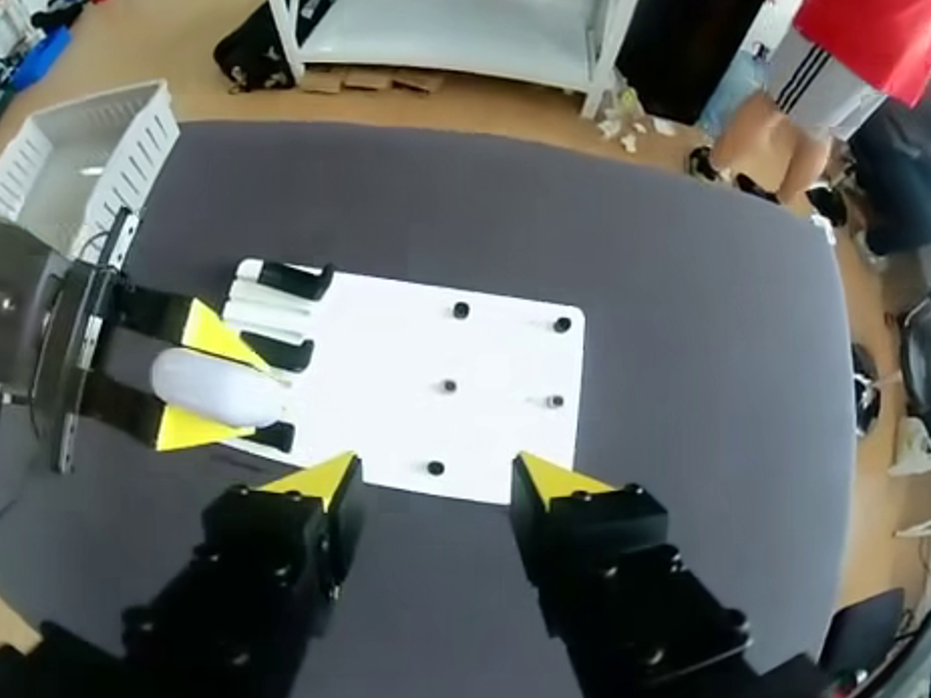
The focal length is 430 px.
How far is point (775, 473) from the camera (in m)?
0.287
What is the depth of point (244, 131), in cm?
41.3
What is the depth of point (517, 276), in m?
0.352
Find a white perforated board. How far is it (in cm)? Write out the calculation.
Location: (368, 399)
Edge pixels: (384, 485), (414, 284)
Size in the image = √((414 - 384)² + (485 - 284)²) = 203 px
True size ≈ 15.7 cm
Depth = focal length × true size / size in the image = 430 × 15.7 / 203 = 33.3 cm
